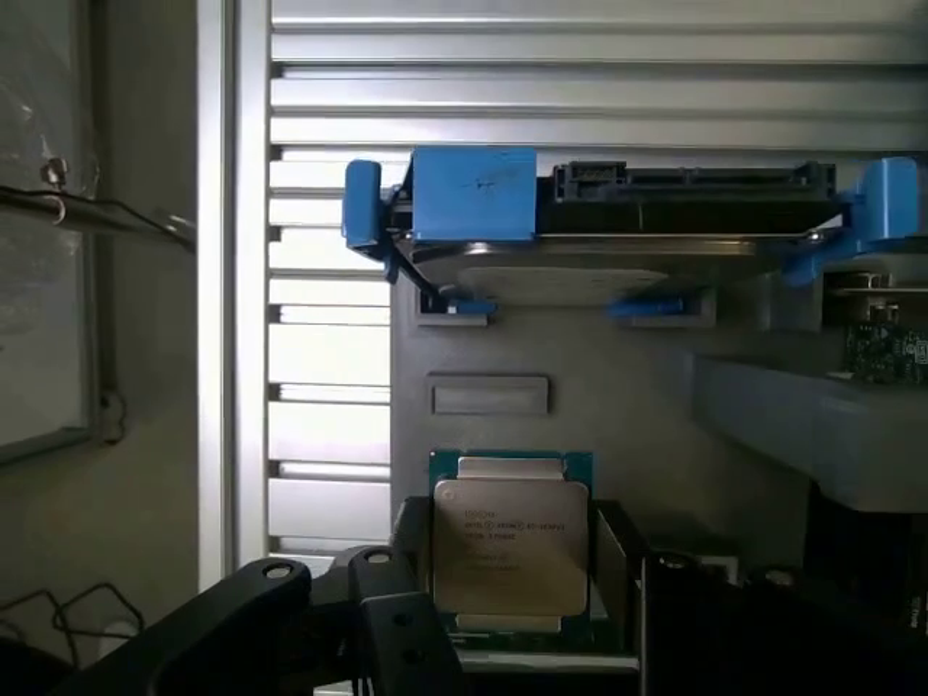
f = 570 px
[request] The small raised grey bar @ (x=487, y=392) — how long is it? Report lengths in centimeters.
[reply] ~5.5 cm
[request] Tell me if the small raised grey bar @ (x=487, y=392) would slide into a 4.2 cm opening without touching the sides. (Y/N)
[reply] Y
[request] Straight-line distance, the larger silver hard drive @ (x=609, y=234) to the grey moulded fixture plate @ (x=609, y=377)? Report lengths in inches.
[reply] ~6.2 in
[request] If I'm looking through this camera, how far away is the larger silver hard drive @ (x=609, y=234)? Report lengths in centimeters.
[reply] ~12.4 cm
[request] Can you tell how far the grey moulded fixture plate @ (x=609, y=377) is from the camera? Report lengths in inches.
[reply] ~10.7 in
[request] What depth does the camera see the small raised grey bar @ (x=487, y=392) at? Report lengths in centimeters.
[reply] ~26.6 cm
